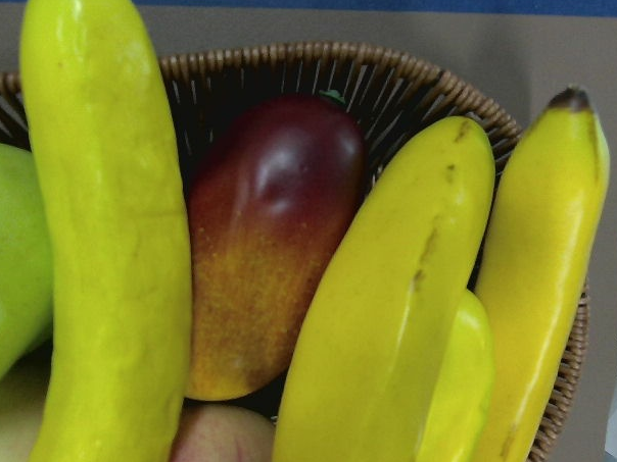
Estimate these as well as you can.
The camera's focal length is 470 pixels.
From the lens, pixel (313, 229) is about 15cm away.
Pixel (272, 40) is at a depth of 20cm.
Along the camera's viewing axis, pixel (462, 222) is 14cm out.
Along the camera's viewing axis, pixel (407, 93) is 18cm out.
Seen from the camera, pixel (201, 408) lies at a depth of 17cm.
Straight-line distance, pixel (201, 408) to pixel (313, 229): 8cm.
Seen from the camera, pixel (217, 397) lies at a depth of 17cm.
